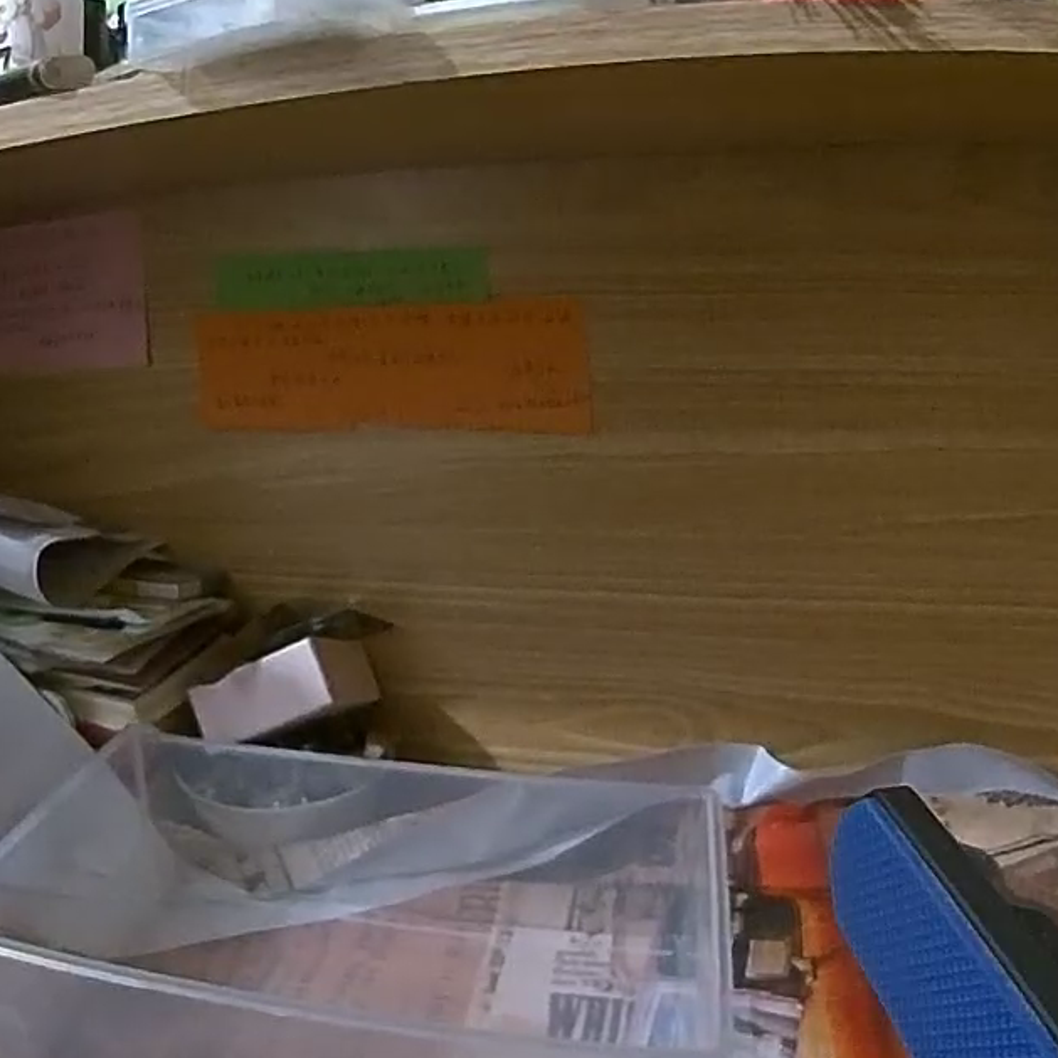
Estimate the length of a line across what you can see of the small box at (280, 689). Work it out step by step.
Real size: about 9.1 cm
Endpoints: (196, 717), (369, 660)
Size in the image = sqrt((369 - 196)^2 + (717 - 660)^2) = 182 px
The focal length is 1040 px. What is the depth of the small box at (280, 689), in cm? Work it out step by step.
Depth = focal length * real size / size in the image = 1040 * 9.1 / 182 = 52.0 cm
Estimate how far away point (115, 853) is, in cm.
41.5
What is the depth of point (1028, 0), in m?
0.201
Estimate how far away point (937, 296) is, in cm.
41.4
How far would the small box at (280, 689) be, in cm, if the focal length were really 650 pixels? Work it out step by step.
Depth = focal length * real size / size in the image = 650 * 9.1 / 182 = 32.5 cm
